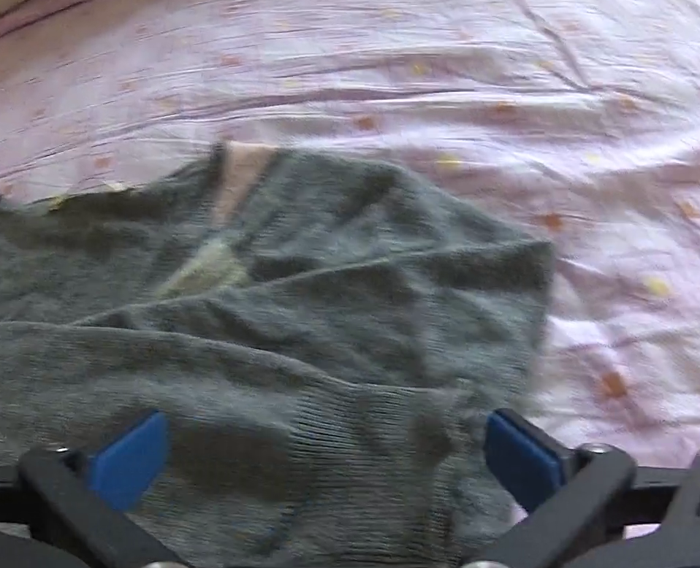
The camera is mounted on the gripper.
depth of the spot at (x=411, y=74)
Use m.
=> 0.326 m.
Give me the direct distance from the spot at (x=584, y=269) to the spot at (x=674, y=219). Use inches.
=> Roughly 2.6 in in a straight line.
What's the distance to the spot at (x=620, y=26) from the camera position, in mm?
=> 339 mm or so.
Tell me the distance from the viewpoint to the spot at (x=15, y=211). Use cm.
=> Roughly 30.0 cm.
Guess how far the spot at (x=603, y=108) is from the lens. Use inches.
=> About 11.5 in.
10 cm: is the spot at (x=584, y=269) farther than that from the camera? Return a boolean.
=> True
